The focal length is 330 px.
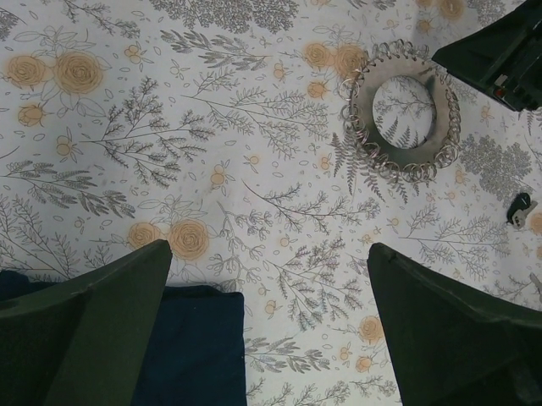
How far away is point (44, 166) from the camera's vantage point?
0.29 m

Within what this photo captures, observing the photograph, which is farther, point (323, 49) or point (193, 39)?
point (323, 49)

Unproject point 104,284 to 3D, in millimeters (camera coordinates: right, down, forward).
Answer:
(-48, 22, 94)

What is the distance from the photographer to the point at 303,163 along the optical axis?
1.152 feet

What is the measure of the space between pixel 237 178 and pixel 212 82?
9.9cm

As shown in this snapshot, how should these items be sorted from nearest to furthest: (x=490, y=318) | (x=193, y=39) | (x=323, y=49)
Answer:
(x=490, y=318) → (x=193, y=39) → (x=323, y=49)

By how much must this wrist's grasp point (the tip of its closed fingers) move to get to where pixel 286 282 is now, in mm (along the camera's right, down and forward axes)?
(18, 59, 191)

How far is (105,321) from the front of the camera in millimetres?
94

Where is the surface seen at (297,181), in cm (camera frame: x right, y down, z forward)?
(2.6, -2.8, 34.9)

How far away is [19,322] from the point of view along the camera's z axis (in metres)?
0.06

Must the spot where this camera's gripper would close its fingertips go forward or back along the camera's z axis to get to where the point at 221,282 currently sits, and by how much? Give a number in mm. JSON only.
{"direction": "forward", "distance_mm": 173}

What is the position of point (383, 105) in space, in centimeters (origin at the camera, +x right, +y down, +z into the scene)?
(12.8, -11.9, 38.1)

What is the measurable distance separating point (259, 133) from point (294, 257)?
5.27 inches

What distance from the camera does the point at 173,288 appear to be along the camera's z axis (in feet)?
0.98

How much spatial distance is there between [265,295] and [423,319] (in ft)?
0.82

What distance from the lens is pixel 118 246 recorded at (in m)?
0.30

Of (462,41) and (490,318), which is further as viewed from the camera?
(462,41)

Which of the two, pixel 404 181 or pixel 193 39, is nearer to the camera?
pixel 193 39

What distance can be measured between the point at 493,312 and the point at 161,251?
0.386 feet

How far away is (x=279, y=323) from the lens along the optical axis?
0.34 metres

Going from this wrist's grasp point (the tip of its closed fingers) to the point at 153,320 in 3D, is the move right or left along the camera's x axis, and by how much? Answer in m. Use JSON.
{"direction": "left", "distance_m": 0.044}

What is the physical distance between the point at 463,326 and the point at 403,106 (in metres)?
0.36

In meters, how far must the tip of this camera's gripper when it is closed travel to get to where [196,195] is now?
0.19

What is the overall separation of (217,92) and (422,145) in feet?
0.80

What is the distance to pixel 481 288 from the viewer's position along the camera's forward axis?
1.339ft

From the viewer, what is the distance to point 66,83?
0.963 feet

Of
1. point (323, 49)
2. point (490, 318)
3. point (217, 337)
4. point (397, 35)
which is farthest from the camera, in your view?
point (397, 35)
